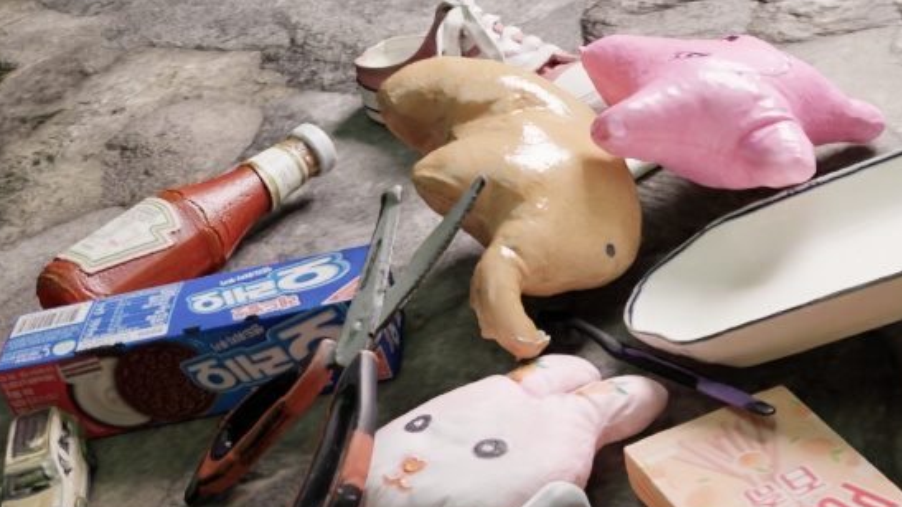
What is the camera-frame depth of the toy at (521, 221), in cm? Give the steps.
Edge pixels: (410, 63), (543, 351)
True span across the view ≈ 17.0 cm
Span in the image = √((543 - 410)² + (351 - 63)²) = 317 px
Focal length ≈ 1510 px
Depth = focal length · true span / span in the image = 1510 · 17.0 / 317 = 81.0 cm
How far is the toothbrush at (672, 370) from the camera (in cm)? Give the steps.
Edge pixels: (543, 314), (771, 415)
True span across the view ≈ 12.1 cm
Span in the image = √((771 - 543)² + (415 - 314)²) = 249 px
Depth = focal length · true span / span in the image = 1510 · 12.1 / 249 = 73.4 cm
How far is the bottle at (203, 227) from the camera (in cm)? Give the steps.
Edge pixels: (38, 299), (336, 159)
True span across the view ≈ 20.0 cm
Span in the image = √((336 - 38)² + (299 - 159)²) = 329 px
Depth = focal length · true span / span in the image = 1510 · 20.0 / 329 = 91.8 cm
